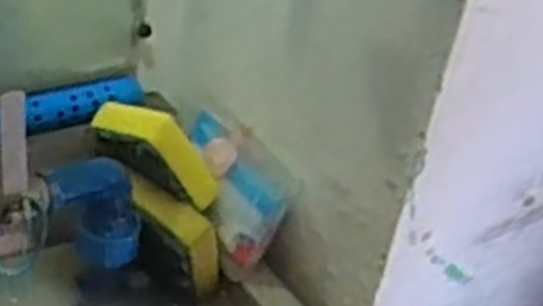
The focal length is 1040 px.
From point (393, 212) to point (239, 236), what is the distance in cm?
13.0

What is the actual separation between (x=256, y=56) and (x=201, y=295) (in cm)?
17.5

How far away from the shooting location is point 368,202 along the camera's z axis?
0.676 metres

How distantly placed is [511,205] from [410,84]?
0.162 meters

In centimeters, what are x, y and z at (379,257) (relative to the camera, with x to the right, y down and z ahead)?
(6.8, 6.7, 68.4)

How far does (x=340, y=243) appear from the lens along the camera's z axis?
715 mm

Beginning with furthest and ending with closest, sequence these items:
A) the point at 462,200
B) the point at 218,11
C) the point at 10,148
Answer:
the point at 218,11 → the point at 462,200 → the point at 10,148

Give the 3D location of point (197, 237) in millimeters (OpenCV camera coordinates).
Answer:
(-51, 58, 712)

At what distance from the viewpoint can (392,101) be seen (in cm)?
63.8

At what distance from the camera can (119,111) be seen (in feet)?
2.379

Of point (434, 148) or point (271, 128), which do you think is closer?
point (434, 148)

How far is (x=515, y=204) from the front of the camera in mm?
745

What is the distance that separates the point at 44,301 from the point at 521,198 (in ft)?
1.109

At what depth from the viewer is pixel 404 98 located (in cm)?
62.8

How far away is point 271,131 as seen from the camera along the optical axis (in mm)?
748

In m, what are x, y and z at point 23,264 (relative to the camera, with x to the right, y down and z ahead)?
(-0.161, 0.073, 0.665)

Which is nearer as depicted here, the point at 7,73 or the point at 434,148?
the point at 434,148

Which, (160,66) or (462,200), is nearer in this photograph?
(462,200)

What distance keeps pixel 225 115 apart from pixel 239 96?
21 millimetres

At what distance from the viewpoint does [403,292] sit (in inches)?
28.33

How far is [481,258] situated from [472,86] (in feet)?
0.591

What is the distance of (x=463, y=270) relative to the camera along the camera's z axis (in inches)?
29.58

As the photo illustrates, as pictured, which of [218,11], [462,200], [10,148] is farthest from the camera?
[218,11]
